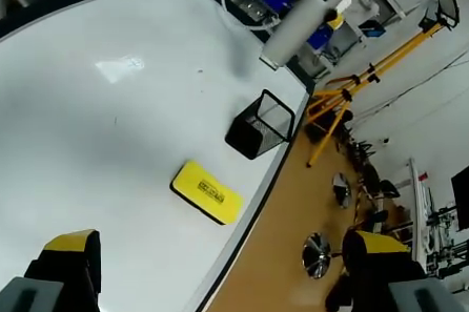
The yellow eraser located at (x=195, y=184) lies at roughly 31.9 centimetres from the camera.
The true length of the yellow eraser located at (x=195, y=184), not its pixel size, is 11.3 centimetres.
